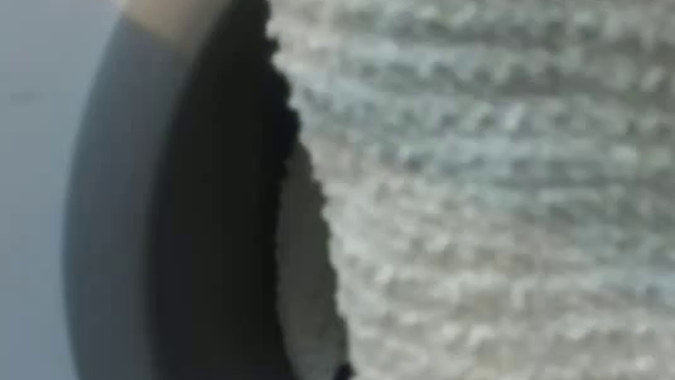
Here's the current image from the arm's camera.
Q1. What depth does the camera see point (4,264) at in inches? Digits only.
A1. 5.4

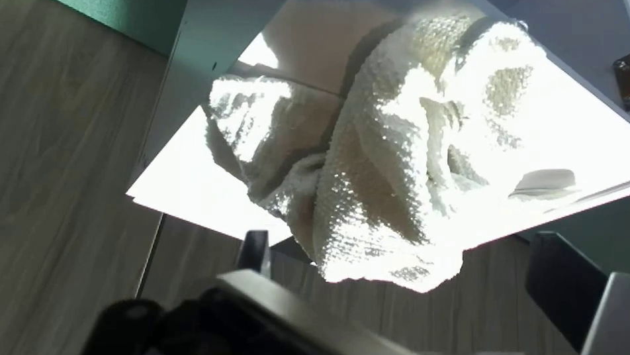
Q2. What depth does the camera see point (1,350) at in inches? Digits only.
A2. 25.3

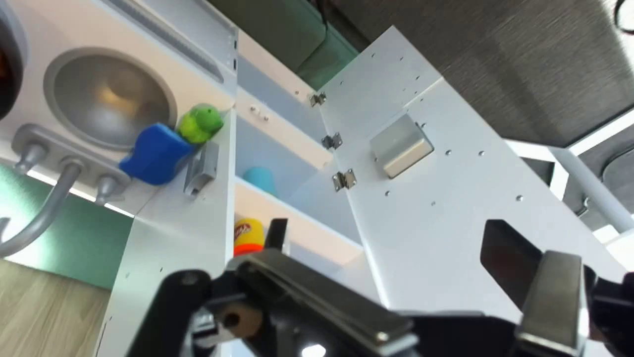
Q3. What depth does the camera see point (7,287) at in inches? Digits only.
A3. 31.1

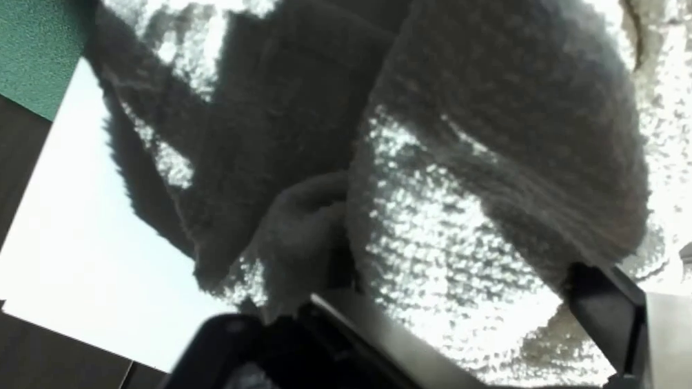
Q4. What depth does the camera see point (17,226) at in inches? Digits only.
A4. 7.6

